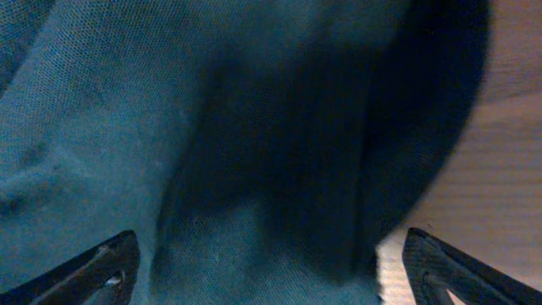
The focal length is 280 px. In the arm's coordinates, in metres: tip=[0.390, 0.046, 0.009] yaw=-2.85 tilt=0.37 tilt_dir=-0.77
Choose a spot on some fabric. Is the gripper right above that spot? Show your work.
Fabric: at (234, 127)
Spot straight below the gripper: (276, 232)
Error right in the picture: about -0.019 m
Error up in the picture: about 0.042 m
Picture right, in the arm's axes = (cos(yaw), sin(yaw)) = (cos(-2.85), sin(-2.85)) = (-0.958, -0.287)
Picture up, in the arm's axes = (-sin(yaw), cos(yaw)) = (0.287, -0.958)
Move = error right * picture right + error up * picture up = -0.019 * (-0.958, -0.287) + 0.042 * (0.287, -0.958) = (0.030, -0.035) m
New position = tip + move = (0.390, 0.046) + (0.030, -0.035) = (0.420, 0.011) m
Distance to move = sqrt(0.030^2 + (-0.035)^2) = 0.046 m
Lined up (within 0.02 m)? 0.046 >= 0.02, so no
